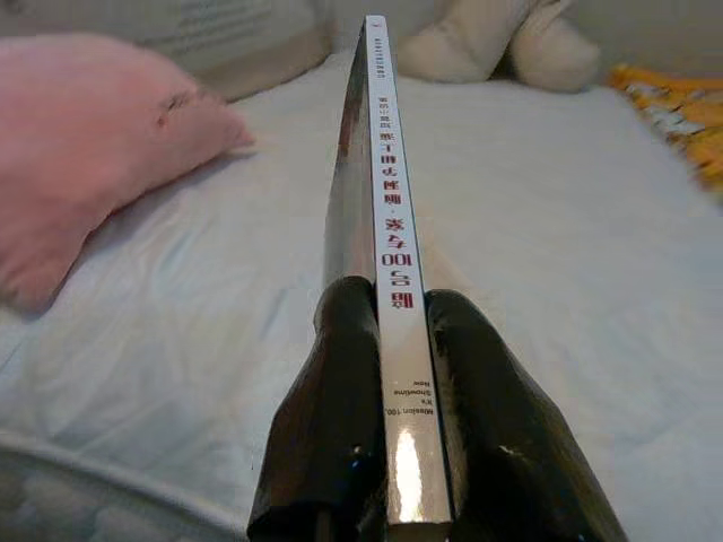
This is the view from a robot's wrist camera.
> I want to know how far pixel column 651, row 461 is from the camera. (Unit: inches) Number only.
12.0
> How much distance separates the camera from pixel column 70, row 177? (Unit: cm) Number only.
40.0
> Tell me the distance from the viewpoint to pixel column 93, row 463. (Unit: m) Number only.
0.333
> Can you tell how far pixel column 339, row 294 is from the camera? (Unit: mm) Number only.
90
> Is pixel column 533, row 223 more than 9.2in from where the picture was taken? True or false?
true
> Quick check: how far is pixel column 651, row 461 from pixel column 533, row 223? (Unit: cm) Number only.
30.4
